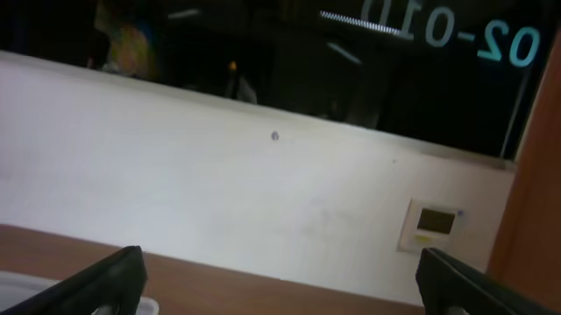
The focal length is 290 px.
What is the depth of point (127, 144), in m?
0.643
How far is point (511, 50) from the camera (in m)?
0.629
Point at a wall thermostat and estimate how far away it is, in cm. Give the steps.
Location: (433, 224)
Edge pixels: (404, 224), (458, 236)
Size in the image = sqrt((458 - 404)^2 + (236 - 224)^2) = 55 px
True size ≈ 13.3 cm
Distance = focal length * true size / size in the image = 290 * 13.3 / 55 = 70.1 cm
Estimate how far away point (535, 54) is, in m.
0.630
